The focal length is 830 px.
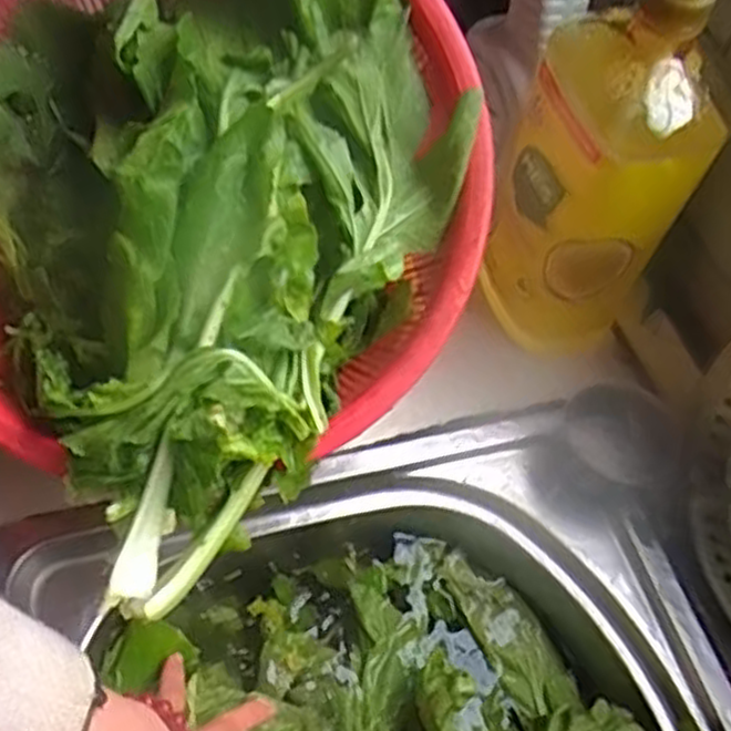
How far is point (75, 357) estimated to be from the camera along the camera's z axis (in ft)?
1.43

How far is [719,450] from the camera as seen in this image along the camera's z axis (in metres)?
0.53

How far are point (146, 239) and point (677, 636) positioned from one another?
1.284 ft

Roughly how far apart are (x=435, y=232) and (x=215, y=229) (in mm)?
121

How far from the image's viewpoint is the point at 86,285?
0.47m

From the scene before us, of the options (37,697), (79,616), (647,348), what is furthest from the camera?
(647,348)

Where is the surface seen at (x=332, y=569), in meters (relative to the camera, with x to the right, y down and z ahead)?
(-0.024, 0.144, 0.580)

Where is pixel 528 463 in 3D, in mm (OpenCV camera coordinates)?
(111, 68, 581)

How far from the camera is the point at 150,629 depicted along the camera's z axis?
0.52m

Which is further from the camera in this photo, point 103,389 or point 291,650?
point 291,650

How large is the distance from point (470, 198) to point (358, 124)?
2.79 inches

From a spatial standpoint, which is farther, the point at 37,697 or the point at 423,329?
the point at 423,329

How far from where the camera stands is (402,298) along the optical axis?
46.8 cm

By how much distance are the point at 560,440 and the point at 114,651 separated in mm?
327

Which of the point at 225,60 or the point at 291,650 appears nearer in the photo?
the point at 225,60

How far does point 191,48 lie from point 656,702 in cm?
45.9

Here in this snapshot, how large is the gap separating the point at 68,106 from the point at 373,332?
25.1 centimetres

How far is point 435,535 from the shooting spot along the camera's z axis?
586 mm

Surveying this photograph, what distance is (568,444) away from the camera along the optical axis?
0.58m

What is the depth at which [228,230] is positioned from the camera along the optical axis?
42.1 cm

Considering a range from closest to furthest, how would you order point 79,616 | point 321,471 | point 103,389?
point 103,389
point 79,616
point 321,471

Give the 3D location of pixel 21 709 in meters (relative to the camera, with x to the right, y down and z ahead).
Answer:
(-0.139, 0.139, 0.321)

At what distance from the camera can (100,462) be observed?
381mm
